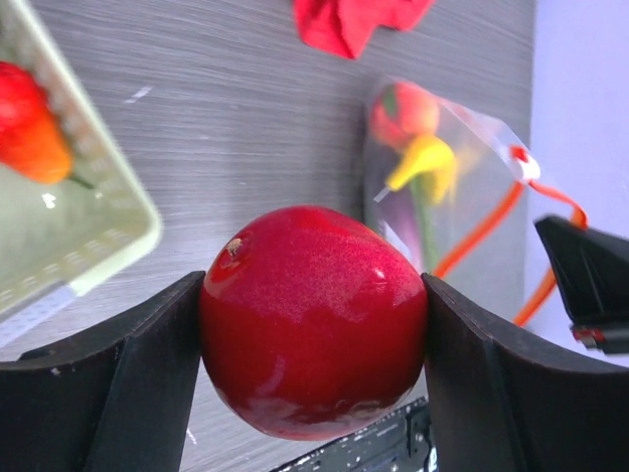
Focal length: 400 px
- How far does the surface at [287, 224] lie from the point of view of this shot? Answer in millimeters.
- approximately 116mm
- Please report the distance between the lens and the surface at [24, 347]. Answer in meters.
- approximately 0.280m
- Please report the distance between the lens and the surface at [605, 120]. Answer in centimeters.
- approximately 66.0cm
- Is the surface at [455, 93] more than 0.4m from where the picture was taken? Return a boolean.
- true
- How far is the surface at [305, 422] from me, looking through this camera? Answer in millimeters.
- approximately 107mm
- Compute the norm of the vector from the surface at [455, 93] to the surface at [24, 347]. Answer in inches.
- approximately 22.7in
